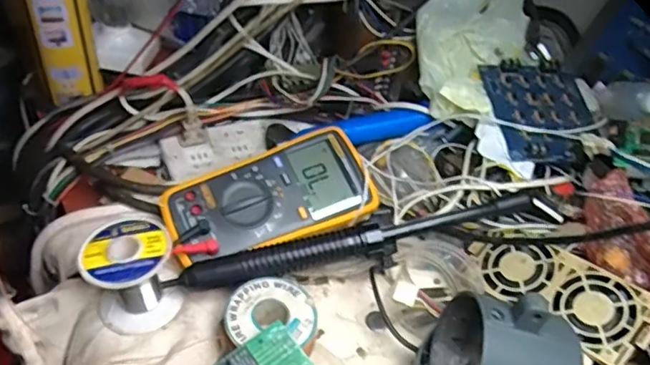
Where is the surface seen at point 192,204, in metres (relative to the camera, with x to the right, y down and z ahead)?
(-0.112, 0.018, 0.484)

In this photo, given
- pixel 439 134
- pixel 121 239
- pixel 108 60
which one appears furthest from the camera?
pixel 108 60

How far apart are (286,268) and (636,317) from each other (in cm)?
26.0

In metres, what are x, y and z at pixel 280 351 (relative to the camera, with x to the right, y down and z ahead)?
(-0.031, 0.117, 0.398)

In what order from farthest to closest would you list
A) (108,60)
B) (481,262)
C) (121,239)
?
(108,60) → (481,262) → (121,239)

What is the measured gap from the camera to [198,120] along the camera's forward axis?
0.58m

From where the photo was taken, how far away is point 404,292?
16.81 inches

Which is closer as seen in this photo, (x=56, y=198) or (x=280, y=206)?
(x=280, y=206)

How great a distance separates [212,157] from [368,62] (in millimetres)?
208

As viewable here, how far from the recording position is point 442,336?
419mm

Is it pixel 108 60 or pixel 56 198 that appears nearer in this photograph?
pixel 56 198

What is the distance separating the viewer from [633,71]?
23.89 inches

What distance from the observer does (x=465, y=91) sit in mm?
562

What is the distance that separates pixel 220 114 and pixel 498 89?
0.930 feet

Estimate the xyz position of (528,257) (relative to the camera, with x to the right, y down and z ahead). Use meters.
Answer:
(0.168, 0.062, 0.472)

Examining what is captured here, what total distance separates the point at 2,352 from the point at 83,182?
286 mm

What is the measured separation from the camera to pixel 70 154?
0.56 meters

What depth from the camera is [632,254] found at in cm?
44.8

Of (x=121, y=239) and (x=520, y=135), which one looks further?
(x=520, y=135)

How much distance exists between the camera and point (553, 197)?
1.686 feet

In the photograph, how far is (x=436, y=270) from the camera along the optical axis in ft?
1.65

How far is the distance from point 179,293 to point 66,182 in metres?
0.19

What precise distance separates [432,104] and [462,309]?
243 millimetres
